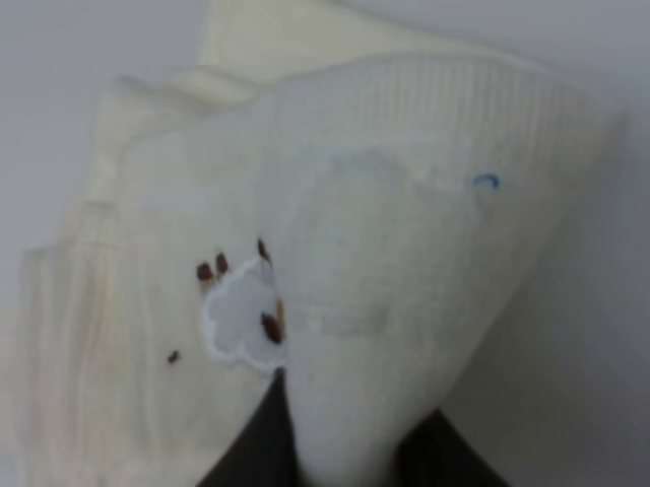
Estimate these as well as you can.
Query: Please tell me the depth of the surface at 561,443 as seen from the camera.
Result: 5.9 inches.
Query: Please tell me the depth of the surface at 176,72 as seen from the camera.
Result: 7.3 inches.
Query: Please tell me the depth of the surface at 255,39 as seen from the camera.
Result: 7.1 inches.
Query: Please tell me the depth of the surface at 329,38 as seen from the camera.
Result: 6.9 inches.
